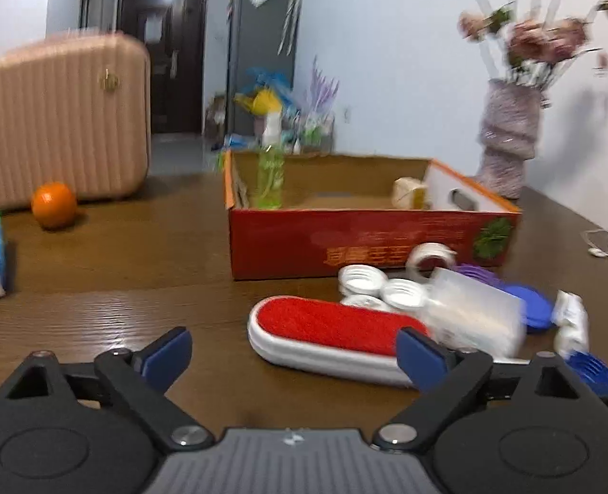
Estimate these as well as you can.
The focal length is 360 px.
What distance is the green spray bottle at x=271, y=168 from the camera at? 44.5cm.
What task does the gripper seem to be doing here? It seems to be reaching for the red-and-white brush on the table.
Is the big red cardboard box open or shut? Open at the top
checking depth order, the small carton at x=409, y=194 or point x=120, y=59 nearer the camera? Point x=120, y=59.
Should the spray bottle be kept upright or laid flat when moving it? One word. Upright
